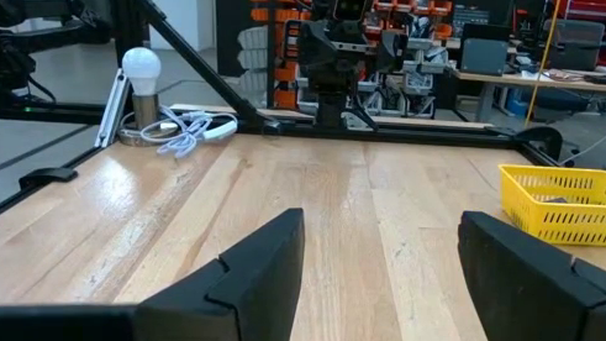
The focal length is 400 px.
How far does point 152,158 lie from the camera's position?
62.4 centimetres

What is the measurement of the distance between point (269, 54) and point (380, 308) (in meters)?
2.670

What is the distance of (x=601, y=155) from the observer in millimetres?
3008

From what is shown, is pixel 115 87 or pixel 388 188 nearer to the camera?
pixel 388 188

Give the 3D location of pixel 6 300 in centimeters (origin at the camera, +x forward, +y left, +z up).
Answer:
(34.2, 23.4, -10.3)

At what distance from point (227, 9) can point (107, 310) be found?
459.0 centimetres

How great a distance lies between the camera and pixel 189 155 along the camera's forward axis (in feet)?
2.118

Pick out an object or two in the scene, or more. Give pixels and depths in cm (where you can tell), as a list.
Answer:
- round white ball (141, 63): 65.1 cm
- yellow basket (580, 203)

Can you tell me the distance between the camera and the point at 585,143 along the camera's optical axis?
3185mm

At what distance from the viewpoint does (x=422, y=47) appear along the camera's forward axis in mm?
2166

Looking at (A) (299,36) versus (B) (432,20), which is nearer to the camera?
(A) (299,36)

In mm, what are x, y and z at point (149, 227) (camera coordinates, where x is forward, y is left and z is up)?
(446, 162, -61)

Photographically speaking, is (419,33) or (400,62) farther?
(419,33)

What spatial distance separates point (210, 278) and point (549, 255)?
61 millimetres

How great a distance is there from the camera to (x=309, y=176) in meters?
0.586

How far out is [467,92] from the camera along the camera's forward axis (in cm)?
406.0

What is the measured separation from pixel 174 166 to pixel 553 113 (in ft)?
10.105

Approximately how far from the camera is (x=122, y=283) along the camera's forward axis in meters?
0.361
